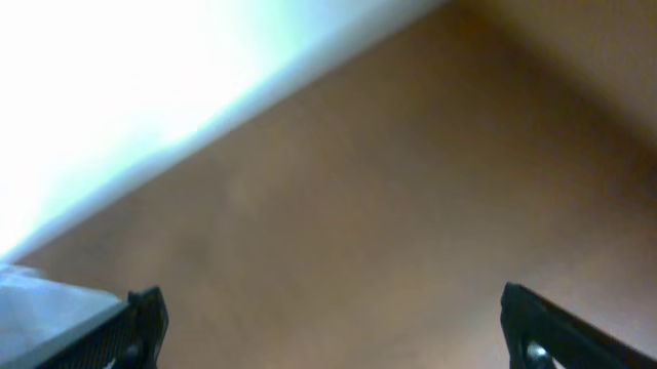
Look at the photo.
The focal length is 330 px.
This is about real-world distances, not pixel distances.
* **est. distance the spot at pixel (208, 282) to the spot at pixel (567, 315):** 426 millimeters
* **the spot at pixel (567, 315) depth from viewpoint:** 72 millimeters
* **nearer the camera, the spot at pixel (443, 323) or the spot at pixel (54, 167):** The spot at pixel (443, 323)
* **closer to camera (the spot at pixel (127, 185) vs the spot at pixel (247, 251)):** The spot at pixel (247, 251)
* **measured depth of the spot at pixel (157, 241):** 468 millimeters
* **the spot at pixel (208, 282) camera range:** 432 millimeters
